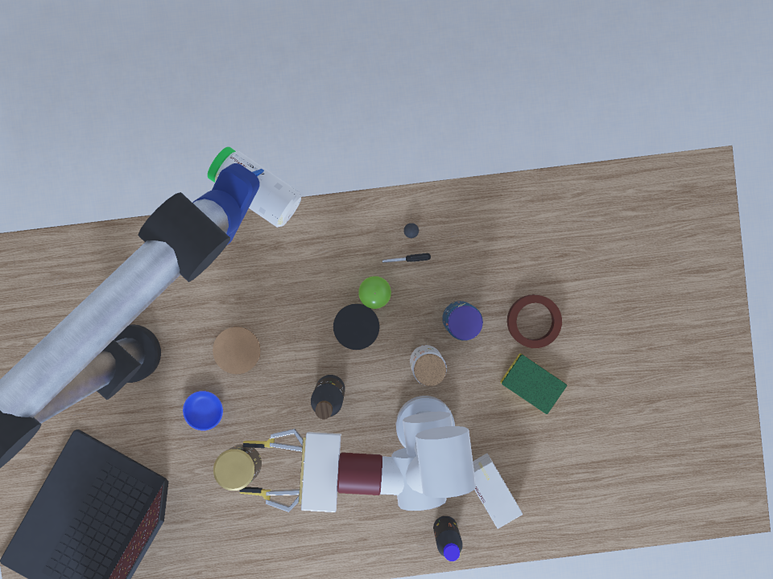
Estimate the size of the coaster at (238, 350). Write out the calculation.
Real size ~ 9.4 cm
Edge pixels: (212, 350), (259, 350)
Size in the image = 259 - 212 = 47 px
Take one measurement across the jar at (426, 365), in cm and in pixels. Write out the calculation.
Real size ~ 6.3 cm
Edge pixels: (412, 370), (444, 360)
Size in the image = sqrt((444 - 412)**2 + (370 - 360)**2) = 34 px
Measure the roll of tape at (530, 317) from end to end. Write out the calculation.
Real size ~ 10.9 cm
Edge pixels: (515, 302), (553, 340)
Size in the image = sqrt((553 - 515)**2 + (340 - 302)**2) = 54 px
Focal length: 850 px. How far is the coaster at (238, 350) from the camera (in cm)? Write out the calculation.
Distance from the camera = focal length * real size / size in the image = 850 * 9.4 / 47 = 170.0 cm
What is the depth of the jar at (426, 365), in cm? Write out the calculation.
Distance from the camera = focal length * real size / size in the image = 850 * 6.3 / 34 = 157.5 cm
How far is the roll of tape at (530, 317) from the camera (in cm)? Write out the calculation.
Distance from the camera = focal length * real size / size in the image = 850 * 10.9 / 54 = 171.6 cm
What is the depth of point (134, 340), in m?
1.678
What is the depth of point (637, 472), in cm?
175.3
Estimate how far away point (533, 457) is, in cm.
174.9
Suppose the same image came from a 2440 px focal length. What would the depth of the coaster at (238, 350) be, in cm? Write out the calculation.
Distance from the camera = focal length * real size / size in the image = 2440 * 9.4 / 47 = 488.0 cm
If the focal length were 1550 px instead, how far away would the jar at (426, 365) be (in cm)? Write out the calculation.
Distance from the camera = focal length * real size / size in the image = 1550 * 6.3 / 34 = 287.2 cm
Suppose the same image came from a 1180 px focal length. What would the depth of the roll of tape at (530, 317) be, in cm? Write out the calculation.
Distance from the camera = focal length * real size / size in the image = 1180 * 10.9 / 54 = 238.2 cm
